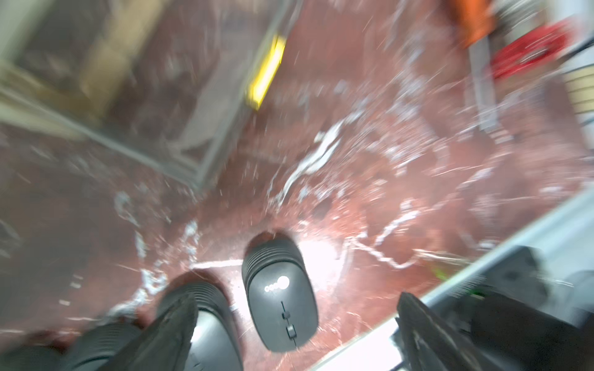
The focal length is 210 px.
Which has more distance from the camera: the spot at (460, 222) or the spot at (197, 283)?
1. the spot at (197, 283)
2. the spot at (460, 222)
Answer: 2
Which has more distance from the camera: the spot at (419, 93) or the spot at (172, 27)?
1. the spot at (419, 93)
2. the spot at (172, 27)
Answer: 1
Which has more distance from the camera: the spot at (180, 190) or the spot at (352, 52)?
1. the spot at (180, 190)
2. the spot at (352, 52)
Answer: 2
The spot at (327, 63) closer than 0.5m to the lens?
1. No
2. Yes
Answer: 2
